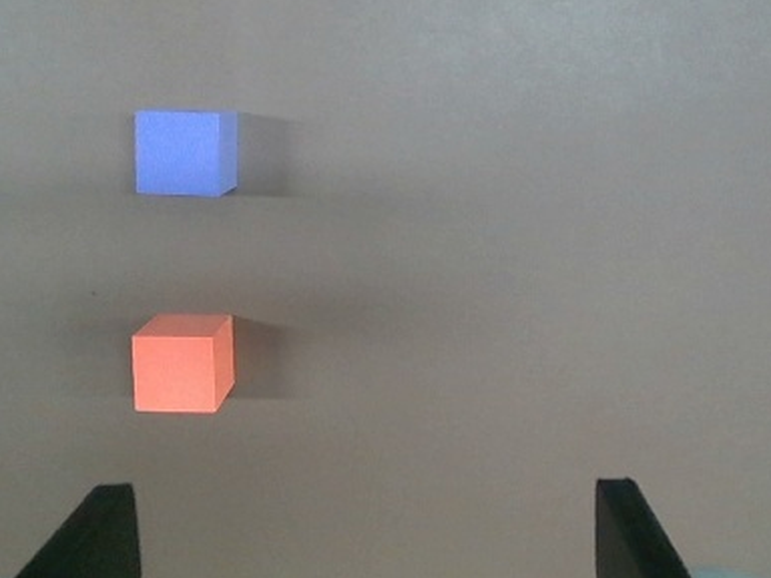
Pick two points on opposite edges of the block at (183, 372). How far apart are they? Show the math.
True span ≈ 7.8 cm
Edges: (183, 314), (183, 412)
Apparent span = 412 - 314 = 98 px
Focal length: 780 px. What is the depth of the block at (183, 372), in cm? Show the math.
Distance from the camera = focal length · true span / apparent span = 780 · 7.8 / 98 = 62.1 cm
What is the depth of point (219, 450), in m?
0.661
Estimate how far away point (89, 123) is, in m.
0.615
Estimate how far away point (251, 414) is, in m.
0.655
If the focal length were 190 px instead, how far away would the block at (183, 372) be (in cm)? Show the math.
Distance from the camera = focal length · true span / apparent span = 190 · 7.8 / 98 = 15.1 cm
